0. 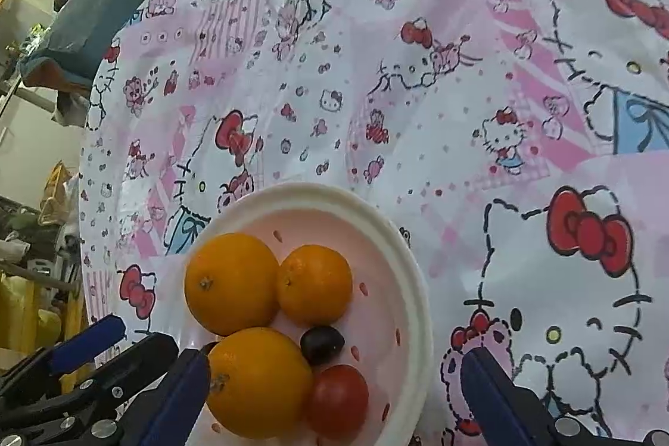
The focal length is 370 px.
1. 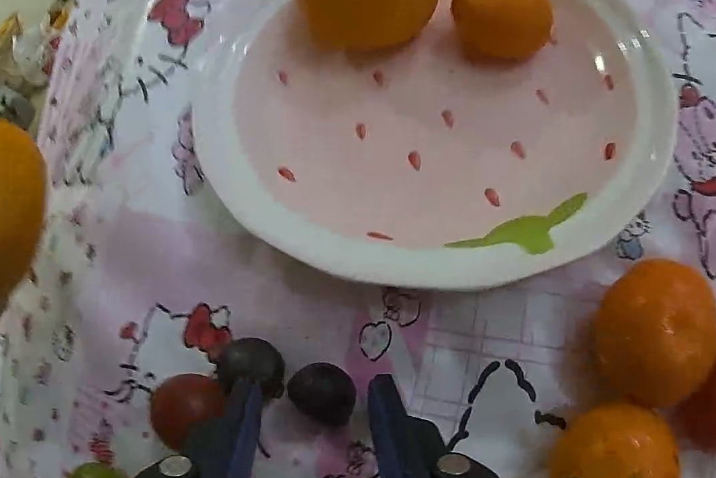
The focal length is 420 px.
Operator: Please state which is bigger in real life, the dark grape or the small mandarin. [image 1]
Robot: small mandarin
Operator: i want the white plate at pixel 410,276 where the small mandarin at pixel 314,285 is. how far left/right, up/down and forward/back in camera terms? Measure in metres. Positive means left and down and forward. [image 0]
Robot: 0.045, 0.005, 0.019
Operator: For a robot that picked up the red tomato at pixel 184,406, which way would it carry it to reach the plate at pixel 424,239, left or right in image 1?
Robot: right
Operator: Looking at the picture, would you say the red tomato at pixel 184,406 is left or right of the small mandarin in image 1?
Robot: left
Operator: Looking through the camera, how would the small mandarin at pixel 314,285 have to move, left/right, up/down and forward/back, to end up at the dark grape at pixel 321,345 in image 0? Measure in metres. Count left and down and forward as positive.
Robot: -0.003, 0.031, 0.001
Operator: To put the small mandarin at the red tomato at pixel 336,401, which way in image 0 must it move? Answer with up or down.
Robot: down
